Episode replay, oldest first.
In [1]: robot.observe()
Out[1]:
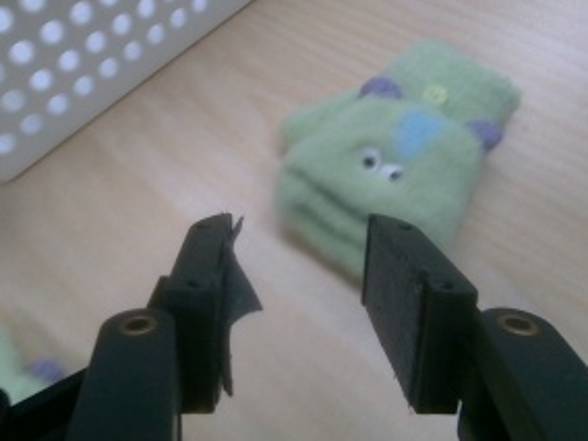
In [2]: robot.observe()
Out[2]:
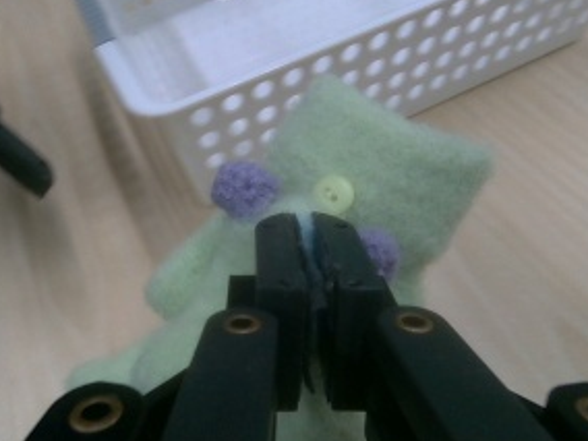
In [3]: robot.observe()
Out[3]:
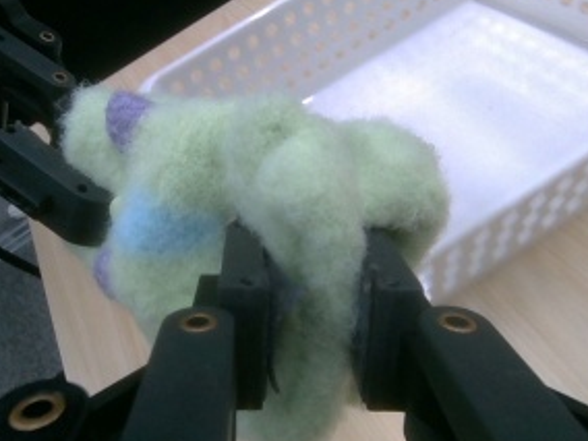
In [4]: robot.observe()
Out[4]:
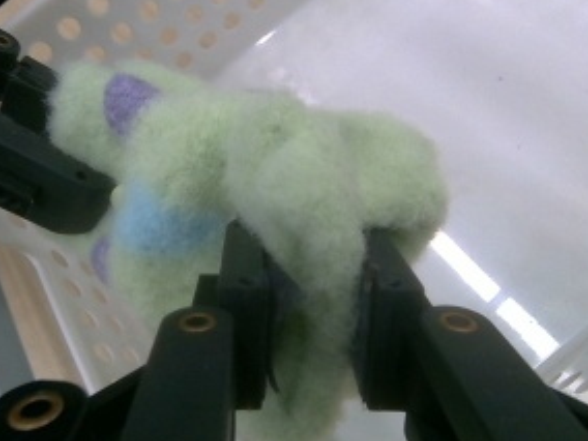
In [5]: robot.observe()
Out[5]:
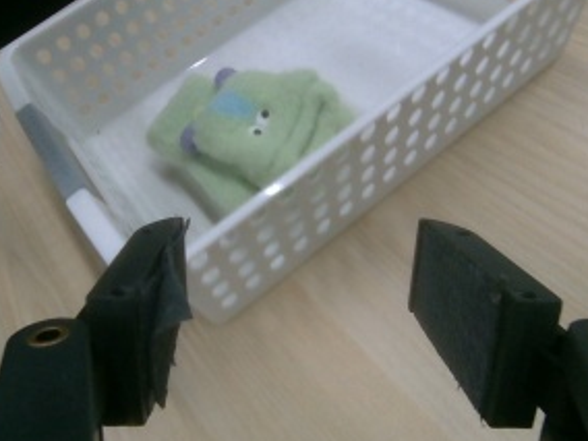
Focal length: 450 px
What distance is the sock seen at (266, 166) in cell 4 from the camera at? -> 8.2 cm
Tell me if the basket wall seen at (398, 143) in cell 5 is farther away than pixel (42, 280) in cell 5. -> no
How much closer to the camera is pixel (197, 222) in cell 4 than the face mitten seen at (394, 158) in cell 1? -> 9.3 cm
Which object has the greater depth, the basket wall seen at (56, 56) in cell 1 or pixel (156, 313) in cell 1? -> the basket wall seen at (56, 56) in cell 1
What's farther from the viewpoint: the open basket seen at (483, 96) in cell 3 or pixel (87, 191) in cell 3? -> the open basket seen at (483, 96) in cell 3
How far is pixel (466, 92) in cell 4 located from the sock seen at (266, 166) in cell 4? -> 14.6 cm
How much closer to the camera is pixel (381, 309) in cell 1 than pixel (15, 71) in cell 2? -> 24.5 cm
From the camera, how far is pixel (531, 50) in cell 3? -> 33.1 cm
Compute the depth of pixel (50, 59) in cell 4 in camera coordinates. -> 17.5 cm
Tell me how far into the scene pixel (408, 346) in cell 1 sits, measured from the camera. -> 7.7 cm
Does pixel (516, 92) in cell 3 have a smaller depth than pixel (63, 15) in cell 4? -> no
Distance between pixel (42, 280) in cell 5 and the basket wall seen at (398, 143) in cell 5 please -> 22.5 cm
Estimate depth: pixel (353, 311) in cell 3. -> 8.0 cm
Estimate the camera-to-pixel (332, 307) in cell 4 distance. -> 8.0 cm
